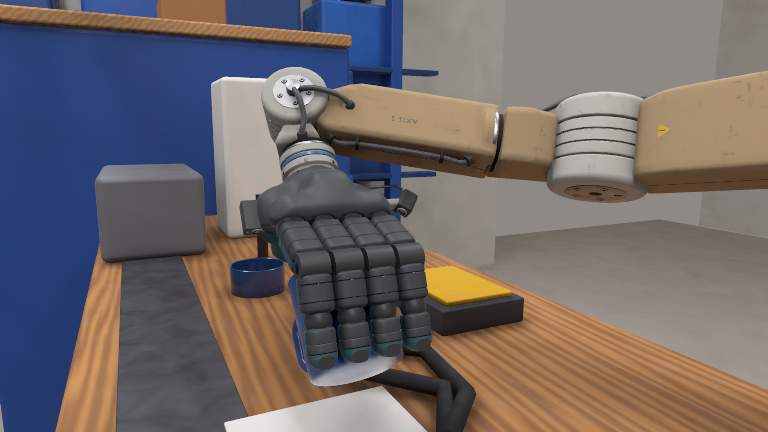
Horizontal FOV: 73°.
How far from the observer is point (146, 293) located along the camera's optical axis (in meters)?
1.055

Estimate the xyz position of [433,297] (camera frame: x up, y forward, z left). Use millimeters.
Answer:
(-141, 903, -86)

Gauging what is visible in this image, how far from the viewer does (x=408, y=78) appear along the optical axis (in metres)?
3.823

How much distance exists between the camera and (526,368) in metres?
0.747

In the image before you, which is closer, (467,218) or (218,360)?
(218,360)

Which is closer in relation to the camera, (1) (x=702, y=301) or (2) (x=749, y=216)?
(1) (x=702, y=301)

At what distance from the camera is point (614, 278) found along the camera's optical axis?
414.6cm

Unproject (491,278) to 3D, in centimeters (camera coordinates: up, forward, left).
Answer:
(-14.3, 119.4, -24.5)

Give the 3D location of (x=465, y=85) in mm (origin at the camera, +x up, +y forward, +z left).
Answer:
(1009, 4044, -630)

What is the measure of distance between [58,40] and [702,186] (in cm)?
197.8

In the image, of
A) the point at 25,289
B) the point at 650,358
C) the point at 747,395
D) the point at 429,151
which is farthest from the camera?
the point at 25,289

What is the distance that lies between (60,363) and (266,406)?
1677 mm

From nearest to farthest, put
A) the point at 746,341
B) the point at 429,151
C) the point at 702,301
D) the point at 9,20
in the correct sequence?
the point at 429,151 → the point at 9,20 → the point at 746,341 → the point at 702,301

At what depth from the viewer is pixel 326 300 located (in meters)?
0.408

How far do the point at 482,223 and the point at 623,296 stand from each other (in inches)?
46.86

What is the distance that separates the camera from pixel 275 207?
46.7 cm

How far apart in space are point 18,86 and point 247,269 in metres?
1.227

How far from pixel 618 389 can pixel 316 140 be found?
0.509m

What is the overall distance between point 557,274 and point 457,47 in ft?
6.461

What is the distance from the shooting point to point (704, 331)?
3.069 m

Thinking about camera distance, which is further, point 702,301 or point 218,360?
point 702,301

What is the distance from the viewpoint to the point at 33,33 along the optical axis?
1.733 metres

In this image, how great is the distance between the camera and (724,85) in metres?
0.442
